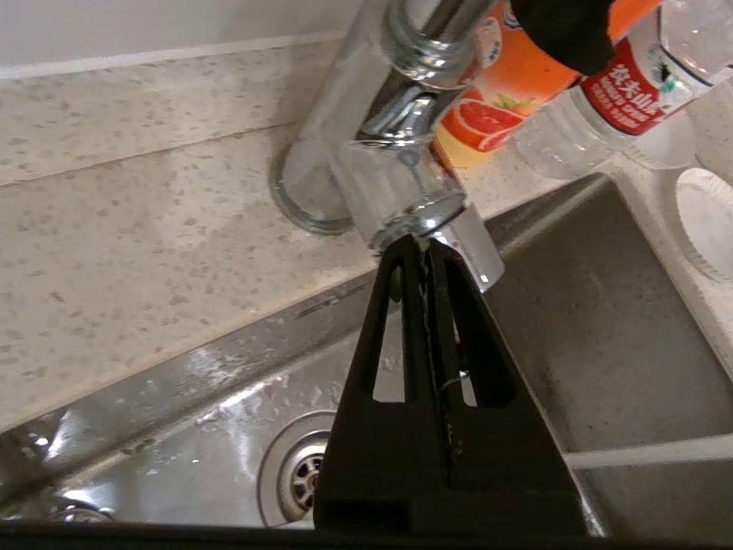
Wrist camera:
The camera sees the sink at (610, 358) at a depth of 44.2 centimeters.
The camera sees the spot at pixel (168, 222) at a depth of 23.5 centimeters.
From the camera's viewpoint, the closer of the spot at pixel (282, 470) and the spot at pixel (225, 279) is the spot at pixel (225, 279).
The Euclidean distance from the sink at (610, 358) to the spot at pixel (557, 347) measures 5.3 centimeters.
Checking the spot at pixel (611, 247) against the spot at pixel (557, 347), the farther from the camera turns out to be the spot at pixel (557, 347).
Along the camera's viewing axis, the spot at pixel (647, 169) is 39.1 centimeters out.
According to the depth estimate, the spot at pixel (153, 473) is 37.2 centimeters from the camera.
